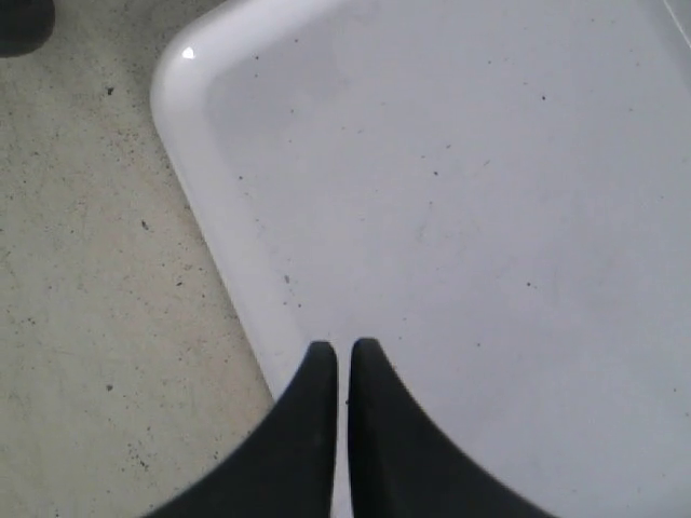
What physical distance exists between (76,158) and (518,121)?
0.184 metres

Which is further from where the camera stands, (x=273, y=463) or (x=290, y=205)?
(x=290, y=205)

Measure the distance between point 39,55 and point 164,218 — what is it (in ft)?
0.317

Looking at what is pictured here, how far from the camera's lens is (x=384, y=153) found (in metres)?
0.204

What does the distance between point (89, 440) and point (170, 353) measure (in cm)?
5.2

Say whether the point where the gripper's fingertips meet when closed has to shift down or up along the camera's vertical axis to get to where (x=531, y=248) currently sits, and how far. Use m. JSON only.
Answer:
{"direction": "up", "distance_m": 0.027}

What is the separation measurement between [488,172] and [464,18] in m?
0.058

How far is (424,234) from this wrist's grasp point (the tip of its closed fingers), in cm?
9.1

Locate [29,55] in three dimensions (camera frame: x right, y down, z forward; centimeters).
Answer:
(-14.1, -8.1, 24.1)

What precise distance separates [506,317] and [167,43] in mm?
177

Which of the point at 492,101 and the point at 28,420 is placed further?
the point at 28,420

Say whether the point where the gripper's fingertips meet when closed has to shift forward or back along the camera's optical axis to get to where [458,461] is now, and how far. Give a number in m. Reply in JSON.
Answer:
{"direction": "back", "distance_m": 0.047}

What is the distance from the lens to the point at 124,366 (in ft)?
0.736

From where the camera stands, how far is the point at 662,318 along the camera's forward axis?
0.182 metres

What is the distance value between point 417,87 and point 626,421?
0.457ft

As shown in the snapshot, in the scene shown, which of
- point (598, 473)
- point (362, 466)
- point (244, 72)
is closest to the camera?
point (362, 466)

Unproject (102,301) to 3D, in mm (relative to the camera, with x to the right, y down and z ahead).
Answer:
(-103, 28, 228)

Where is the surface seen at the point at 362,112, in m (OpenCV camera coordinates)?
(0.007, -0.048, 0.207)

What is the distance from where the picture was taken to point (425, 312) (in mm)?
198

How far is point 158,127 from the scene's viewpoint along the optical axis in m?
0.217

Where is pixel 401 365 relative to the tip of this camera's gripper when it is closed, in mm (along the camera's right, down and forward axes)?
(22, 16, 79)

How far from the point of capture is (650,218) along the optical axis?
184 mm

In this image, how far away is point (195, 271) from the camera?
0.721 ft

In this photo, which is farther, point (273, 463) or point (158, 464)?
point (158, 464)

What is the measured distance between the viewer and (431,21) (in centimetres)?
20.3

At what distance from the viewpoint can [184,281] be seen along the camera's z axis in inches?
8.68

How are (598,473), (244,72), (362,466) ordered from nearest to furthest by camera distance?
(362,466) < (598,473) < (244,72)
